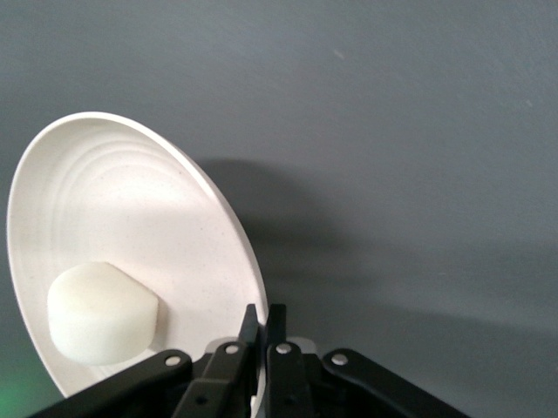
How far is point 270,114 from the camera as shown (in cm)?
22.3

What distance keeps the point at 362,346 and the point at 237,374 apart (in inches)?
6.11

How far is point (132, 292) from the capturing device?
0.643 ft

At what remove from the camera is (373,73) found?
7.91 inches

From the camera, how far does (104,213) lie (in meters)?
0.195

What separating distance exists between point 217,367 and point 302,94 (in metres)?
0.167

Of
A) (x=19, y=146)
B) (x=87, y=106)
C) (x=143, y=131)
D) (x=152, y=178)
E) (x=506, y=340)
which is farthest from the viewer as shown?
(x=19, y=146)

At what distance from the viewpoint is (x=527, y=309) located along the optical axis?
0.205 meters

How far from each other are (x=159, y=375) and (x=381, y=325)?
16.9 cm

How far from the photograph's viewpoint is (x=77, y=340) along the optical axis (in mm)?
185

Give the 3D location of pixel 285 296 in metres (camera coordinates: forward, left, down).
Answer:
(0.246, -0.003, 0.063)

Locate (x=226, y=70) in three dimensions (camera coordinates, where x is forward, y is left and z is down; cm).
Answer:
(22.4, 3.7, -9.3)

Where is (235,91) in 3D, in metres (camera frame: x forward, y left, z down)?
(0.226, 0.030, -0.080)

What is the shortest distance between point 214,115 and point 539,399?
0.282 meters

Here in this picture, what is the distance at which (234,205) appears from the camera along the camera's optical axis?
0.798 ft

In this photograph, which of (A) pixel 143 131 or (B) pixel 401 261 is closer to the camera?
(A) pixel 143 131

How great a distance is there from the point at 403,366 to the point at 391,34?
0.709 feet

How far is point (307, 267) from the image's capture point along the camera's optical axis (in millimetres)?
237

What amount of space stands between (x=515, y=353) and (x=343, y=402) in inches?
6.70

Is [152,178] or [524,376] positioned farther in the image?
[524,376]

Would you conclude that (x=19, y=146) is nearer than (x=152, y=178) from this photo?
No

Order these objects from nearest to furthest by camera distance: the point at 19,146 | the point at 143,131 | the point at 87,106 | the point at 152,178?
the point at 143,131 < the point at 152,178 < the point at 87,106 < the point at 19,146

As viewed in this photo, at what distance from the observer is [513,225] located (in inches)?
7.77
